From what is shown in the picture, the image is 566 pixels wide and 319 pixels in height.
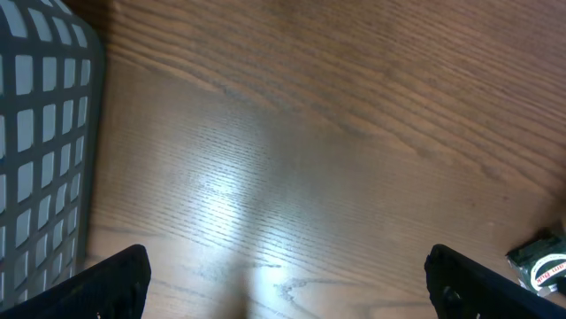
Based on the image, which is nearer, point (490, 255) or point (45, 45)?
point (45, 45)

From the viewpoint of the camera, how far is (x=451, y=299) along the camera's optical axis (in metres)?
0.08

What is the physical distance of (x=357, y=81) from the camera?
0.977 feet

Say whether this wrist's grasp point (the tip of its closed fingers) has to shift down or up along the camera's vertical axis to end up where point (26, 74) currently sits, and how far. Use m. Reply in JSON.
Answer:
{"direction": "up", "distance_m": 0.086}

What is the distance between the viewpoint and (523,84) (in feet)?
0.99

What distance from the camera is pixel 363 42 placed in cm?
28.7

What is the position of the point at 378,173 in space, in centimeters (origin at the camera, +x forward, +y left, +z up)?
(32.8, -10.6, -1.5)

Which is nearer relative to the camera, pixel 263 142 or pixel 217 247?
pixel 263 142

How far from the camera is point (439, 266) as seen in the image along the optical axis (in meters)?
0.09

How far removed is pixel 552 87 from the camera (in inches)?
12.00

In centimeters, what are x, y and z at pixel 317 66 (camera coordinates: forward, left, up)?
(29.3, -3.2, 9.5)

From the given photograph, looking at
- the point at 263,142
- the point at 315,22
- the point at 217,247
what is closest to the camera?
the point at 315,22

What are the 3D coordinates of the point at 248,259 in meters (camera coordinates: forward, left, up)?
(0.357, 0.045, -0.123)

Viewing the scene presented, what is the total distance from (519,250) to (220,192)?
14.99 inches

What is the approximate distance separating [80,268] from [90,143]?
0.16m

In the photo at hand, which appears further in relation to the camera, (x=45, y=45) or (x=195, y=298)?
(x=195, y=298)

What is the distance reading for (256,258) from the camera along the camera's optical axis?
1.170ft

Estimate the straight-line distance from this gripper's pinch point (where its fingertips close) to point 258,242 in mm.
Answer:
265

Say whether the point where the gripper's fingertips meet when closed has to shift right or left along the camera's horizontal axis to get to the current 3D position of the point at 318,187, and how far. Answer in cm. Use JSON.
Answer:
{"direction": "right", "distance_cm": 3.9}

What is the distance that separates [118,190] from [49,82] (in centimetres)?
15.9

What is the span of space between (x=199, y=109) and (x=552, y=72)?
374 millimetres

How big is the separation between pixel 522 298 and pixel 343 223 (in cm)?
28.8

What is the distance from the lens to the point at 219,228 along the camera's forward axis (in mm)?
343

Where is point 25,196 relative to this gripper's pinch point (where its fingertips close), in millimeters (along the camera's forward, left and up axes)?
(101, 178, 9)

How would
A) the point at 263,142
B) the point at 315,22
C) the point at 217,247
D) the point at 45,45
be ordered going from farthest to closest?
the point at 217,247, the point at 263,142, the point at 315,22, the point at 45,45

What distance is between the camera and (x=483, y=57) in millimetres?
294

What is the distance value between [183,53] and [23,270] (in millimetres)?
224
